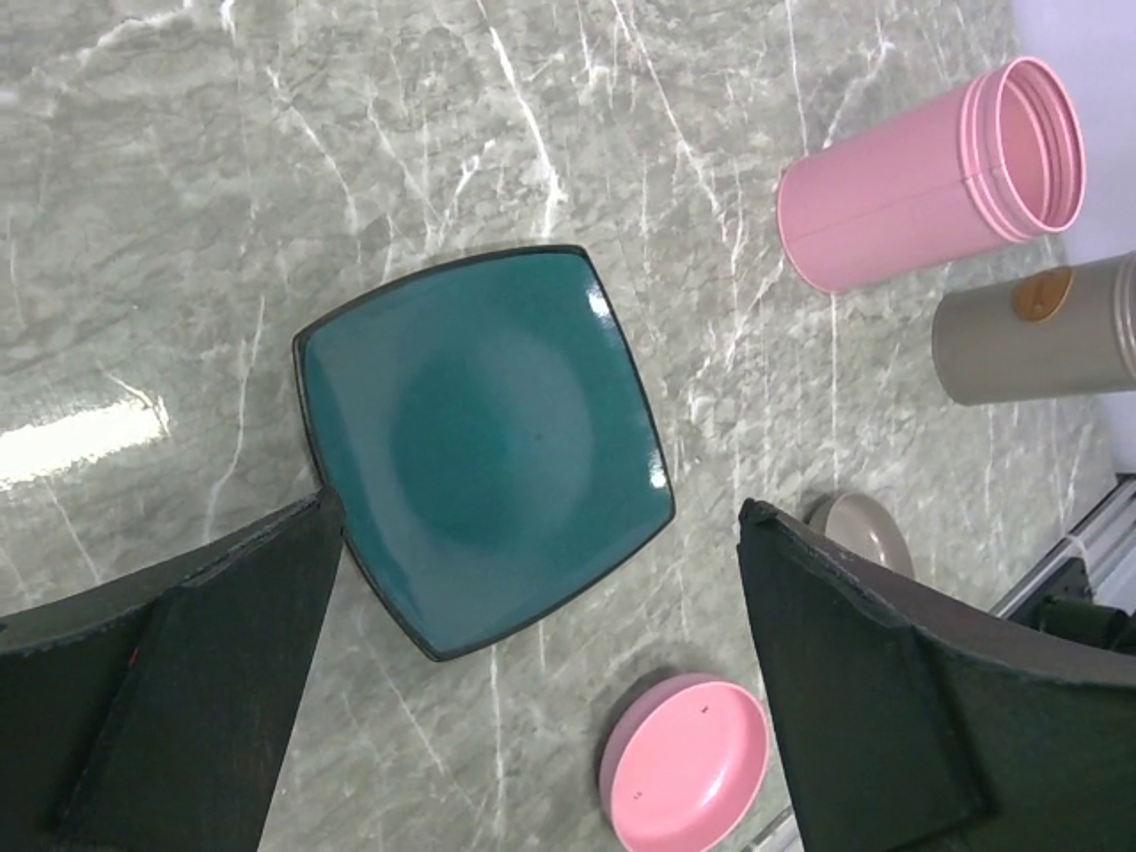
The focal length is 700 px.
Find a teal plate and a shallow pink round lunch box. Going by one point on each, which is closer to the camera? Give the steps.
Teal plate: pixel (483, 435), depth ≈ 36.0 cm
Shallow pink round lunch box: pixel (684, 764), depth ≈ 42.6 cm
Depths: 36.0 < 42.6
Answer: teal plate
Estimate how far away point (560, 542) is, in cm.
37.7
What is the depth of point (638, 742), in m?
0.409
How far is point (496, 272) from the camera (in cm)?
35.9
